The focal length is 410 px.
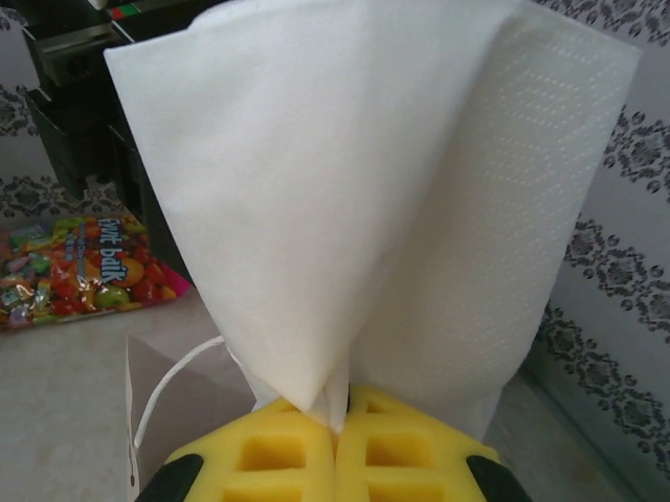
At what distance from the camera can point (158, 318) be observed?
1.886 feet

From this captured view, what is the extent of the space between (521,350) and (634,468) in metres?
0.601

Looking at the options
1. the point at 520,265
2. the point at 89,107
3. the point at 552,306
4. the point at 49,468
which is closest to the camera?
the point at 520,265

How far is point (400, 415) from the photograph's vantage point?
7.6cm

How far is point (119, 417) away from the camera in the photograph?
1.500 feet

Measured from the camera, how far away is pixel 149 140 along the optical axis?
64 millimetres

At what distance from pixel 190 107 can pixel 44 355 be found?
570 mm

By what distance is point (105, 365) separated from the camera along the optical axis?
19.83 inches

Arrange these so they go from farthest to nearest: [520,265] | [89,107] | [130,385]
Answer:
[130,385] > [89,107] > [520,265]

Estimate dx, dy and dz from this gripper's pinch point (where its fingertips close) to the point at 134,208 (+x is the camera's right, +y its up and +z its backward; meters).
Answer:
(-0.070, 0.052, -0.048)

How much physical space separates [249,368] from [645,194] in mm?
560

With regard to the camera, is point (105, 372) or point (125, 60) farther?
point (105, 372)

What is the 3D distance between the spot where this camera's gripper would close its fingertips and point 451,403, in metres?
0.026

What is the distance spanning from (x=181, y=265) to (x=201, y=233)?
6.5cm

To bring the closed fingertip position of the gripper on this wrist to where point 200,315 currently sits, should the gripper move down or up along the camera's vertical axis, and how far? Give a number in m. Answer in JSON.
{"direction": "down", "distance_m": 0.051}

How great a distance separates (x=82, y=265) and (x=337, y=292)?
597 millimetres

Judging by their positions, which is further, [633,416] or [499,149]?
[633,416]

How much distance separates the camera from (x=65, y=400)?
460 mm

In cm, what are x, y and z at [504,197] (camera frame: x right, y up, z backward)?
(3.1, 1.1, -7.5)

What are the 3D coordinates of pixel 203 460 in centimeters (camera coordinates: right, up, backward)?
(-2.0, -3.1, -6.2)

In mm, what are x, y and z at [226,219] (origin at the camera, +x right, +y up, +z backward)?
(-16, 5, -62)

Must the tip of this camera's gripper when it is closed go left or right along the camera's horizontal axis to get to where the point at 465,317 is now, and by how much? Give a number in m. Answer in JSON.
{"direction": "right", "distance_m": 0.026}

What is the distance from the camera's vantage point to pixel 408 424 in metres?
0.073

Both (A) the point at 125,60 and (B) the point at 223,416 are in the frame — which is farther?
(B) the point at 223,416

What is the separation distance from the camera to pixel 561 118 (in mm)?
71

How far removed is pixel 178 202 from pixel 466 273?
0.054m

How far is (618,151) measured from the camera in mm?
498
